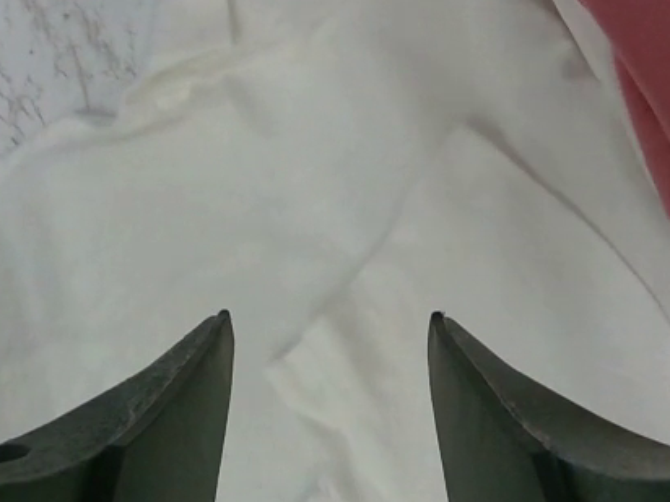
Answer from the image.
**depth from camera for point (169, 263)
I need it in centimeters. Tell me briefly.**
About 36.4cm from the camera.

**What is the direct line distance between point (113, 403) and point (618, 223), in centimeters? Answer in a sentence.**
The distance is about 22.5cm.

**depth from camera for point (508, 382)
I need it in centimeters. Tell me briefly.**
Around 10.3cm.

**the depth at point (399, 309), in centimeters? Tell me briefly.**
30.4cm.

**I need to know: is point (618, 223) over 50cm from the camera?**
no

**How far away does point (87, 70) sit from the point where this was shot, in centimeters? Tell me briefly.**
38.3cm or so.

